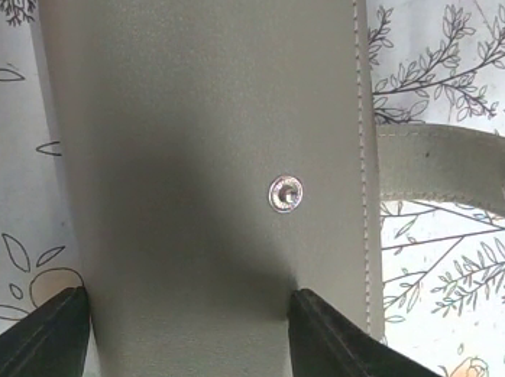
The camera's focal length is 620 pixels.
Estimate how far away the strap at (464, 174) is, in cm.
15.7
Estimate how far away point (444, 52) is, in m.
0.173
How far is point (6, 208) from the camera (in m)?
0.142
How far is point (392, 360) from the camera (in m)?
0.099
